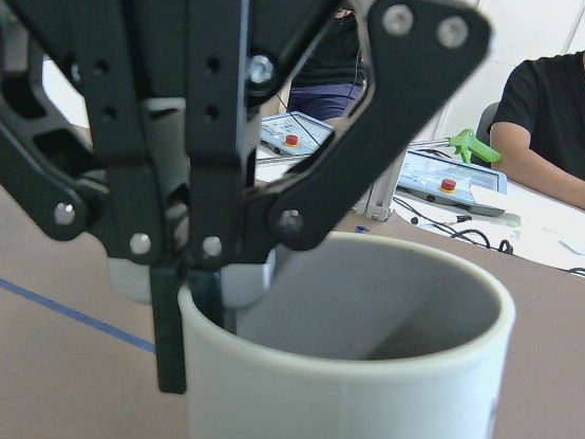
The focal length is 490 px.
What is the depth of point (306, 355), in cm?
18.7
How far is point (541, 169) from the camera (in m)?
1.182
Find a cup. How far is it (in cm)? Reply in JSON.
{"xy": [338, 413], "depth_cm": 10.4}
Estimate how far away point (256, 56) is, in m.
0.105
